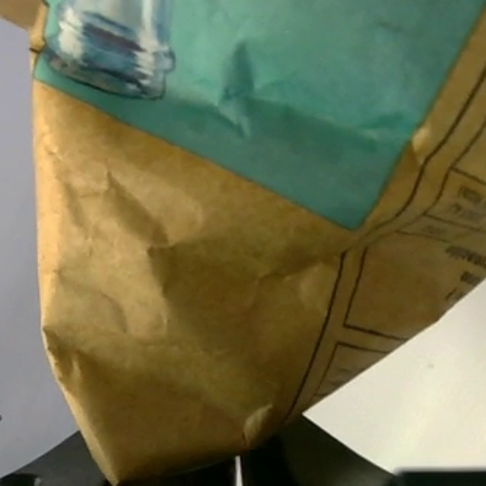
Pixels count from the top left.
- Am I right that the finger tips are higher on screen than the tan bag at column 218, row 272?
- no
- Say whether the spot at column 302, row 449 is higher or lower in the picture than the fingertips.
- lower
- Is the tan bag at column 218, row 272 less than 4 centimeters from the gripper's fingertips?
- no
